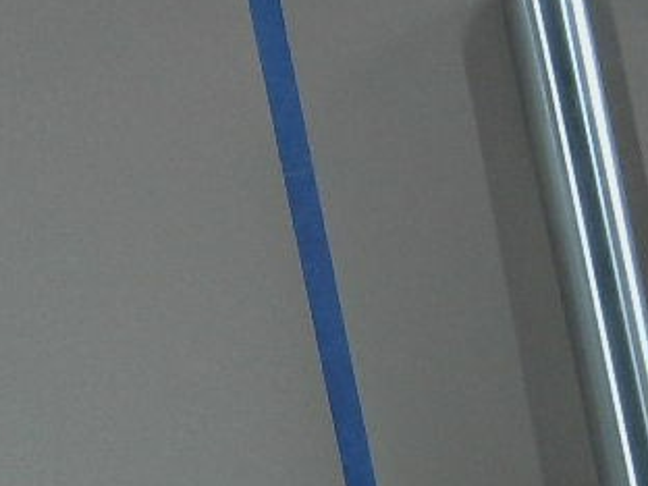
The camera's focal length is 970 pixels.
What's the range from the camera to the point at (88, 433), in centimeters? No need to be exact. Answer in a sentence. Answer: The camera is separated from the point at (88, 433) by 31 centimeters.
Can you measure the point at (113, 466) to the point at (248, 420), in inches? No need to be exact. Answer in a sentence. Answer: As the crow flies, the point at (113, 466) to the point at (248, 420) is 2 inches.
